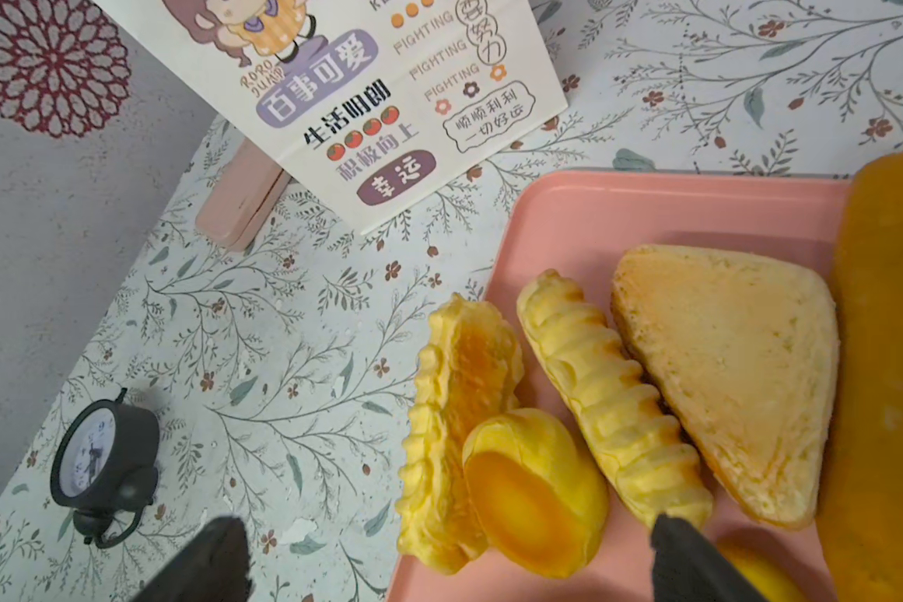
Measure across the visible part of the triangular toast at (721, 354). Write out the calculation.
Real size ≈ 10.3 cm
Endpoints: (708, 466), (735, 251)
Size in the image = √((735 - 708)² + (466 - 251)²) = 217 px
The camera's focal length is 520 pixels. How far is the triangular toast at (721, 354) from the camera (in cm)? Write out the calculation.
Depth = focal length × real size / size in the image = 520 × 10.3 / 217 = 24.7 cm
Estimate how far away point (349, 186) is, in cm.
42.2
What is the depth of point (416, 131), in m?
0.40
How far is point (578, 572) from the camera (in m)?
0.28
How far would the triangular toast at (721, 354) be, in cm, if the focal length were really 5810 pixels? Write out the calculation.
Depth = focal length × real size / size in the image = 5810 × 10.3 / 217 = 275.8 cm
